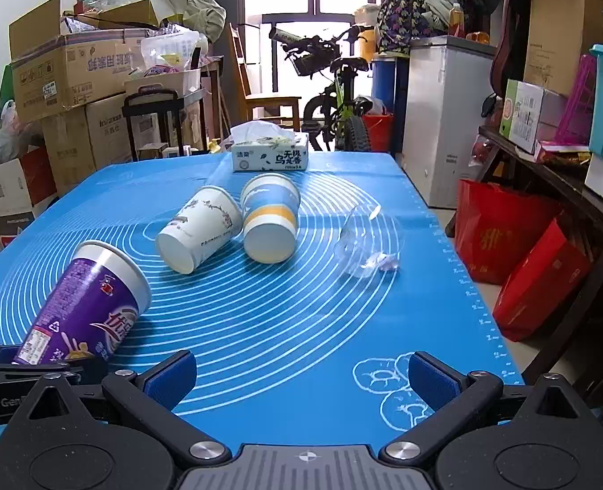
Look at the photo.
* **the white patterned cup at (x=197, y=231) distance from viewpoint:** 30.3 cm.
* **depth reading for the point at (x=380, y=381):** 20.7 cm.
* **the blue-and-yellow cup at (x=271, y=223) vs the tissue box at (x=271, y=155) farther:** The tissue box.
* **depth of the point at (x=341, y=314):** 26.6 cm.
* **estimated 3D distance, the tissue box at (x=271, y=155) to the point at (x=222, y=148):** 127.2 cm.
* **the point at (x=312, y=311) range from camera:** 27.0 cm.
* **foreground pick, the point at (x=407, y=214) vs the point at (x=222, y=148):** The point at (x=407, y=214).
